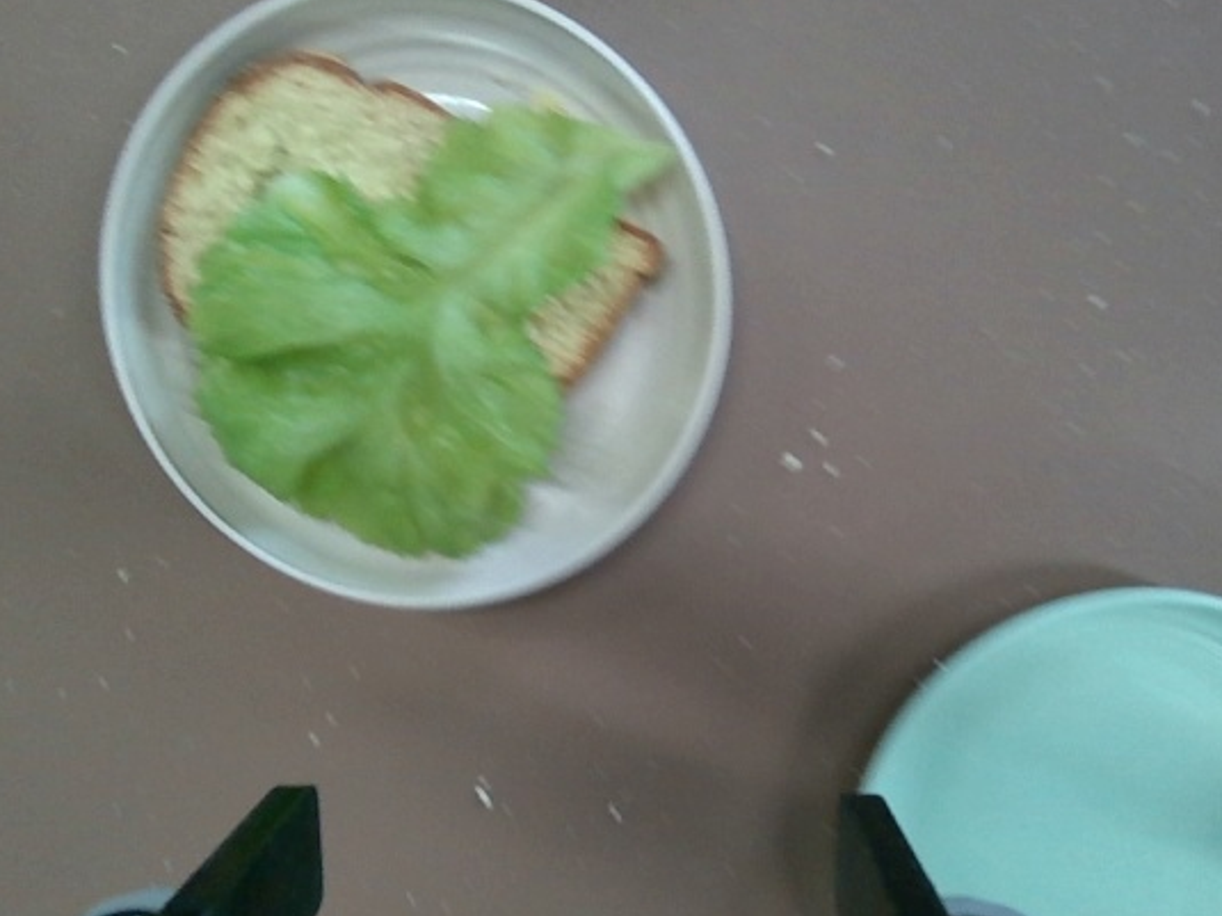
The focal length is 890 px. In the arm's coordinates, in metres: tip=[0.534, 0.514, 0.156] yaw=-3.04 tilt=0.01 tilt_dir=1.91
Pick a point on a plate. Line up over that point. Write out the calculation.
Plate: pixel (663, 448)
Spot straight below the gripper: (611, 599)
Gap right in the image ≈ 0.020 m
Gap up in the image ≈ 0.056 m
Image right, in the arm's axes = (cos(yaw), sin(yaw)) = (cos(-3.04), sin(-3.04)) = (-0.995, -0.101)
Image up, in the arm's axes = (-sin(yaw), cos(yaw)) = (0.101, -0.995)
Move = gap right × image right + gap up × image up = 0.020 × (-0.995, -0.101) + 0.056 × (0.101, -0.995) = (-0.014, -0.058) m
New position = tip + move = (0.534, 0.514) + (-0.014, -0.058) = (0.520, 0.456) m
Length of the move = √((-0.014)² + (-0.058)²) = 0.060 m
Lined up already (within 0.02 m)? 0.060 ≥ 0.02, so no
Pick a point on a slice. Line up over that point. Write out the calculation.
Slice: pixel (286, 133)
Spot straight below the gripper: (611, 599)
Gap right in the image ≈ -0.099 m
Gap up in the image ≈ 0.158 m
Image right, in the arm's axes = (cos(yaw), sin(yaw)) = (cos(-3.04), sin(-3.04)) = (-0.995, -0.101)
Image up, in the arm's axes = (-sin(yaw), cos(yaw)) = (0.101, -0.995)
Move = gap right × image right + gap up × image up = -0.099 × (-0.995, -0.101) + 0.158 × (0.101, -0.995) = (0.114, -0.147) m
New position = tip + move = (0.534, 0.514) + (0.114, -0.147) = (0.648, 0.367) m
Length of the move = √(0.114² + (-0.147)²) = 0.186 m
Lined up already (within 0.02 m)? 0.186 ≥ 0.02, so no
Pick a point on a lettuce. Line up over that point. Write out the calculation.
Lettuce: pixel (400, 325)
Spot straight below the gripper: (611, 599)
Gap right in the image ≈ -0.063 m
Gap up in the image ≈ 0.097 m
Image right, in the arm's axes = (cos(yaw), sin(yaw)) = (cos(-3.04), sin(-3.04)) = (-0.995, -0.101)
Image up, in the arm's axes = (-sin(yaw), cos(yaw)) = (0.101, -0.995)
Move = gap right × image right + gap up × image up = -0.063 × (-0.995, -0.101) + 0.097 × (0.101, -0.995) = (0.072, -0.090) m
New position = tip + move = (0.534, 0.514) + (0.072, -0.090) = (0.606, 0.424) m
Length of the move = √(0.072² + (-0.090)²) = 0.115 m
Lined up already (within 0.02 m)? 0.115 ≥ 0.02, so no
